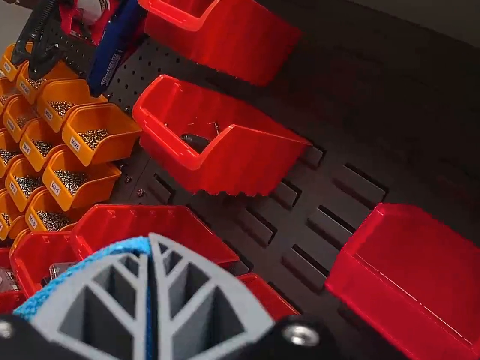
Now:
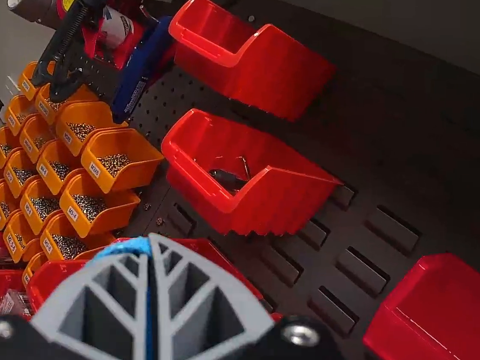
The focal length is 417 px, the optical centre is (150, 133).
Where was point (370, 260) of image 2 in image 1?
[339, 216]
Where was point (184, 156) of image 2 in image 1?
[154, 120]
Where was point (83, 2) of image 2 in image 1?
out of view
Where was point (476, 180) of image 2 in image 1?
[439, 134]
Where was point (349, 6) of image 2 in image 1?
out of view
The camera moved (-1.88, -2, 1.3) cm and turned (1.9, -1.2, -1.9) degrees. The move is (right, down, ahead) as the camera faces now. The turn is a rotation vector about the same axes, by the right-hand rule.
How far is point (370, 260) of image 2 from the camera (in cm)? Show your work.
Same point in image 1: (339, 216)
Lens distortion: too large to triangulate
Depth: about 38.4 cm
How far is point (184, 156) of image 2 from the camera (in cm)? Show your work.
Same point in image 1: (154, 120)
Lens distortion: small
Corrected for the turn = (154, 120) rotated by (-1.9, 1.2, 1.9) degrees = (163, 134)
Shift in y = 134 - 156 = -22 px
Pixels from centre = 134 - 133 = 1 px
Depth = (focal length * move down - pixels from centre * move ahead) / shift = (417 * (-2) - 1 * 1.3) / (-22) = (-834 - 1.3) / (-22) = -835.3 / (-22) = 38.0 cm
